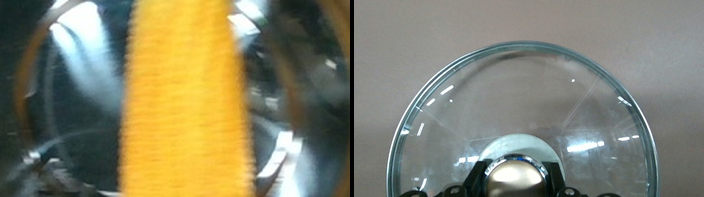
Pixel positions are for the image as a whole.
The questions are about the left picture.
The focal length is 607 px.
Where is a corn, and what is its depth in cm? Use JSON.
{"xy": [183, 166], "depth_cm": 22.3}
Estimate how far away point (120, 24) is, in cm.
28.1
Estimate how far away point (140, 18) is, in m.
0.226
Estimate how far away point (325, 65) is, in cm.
25.2
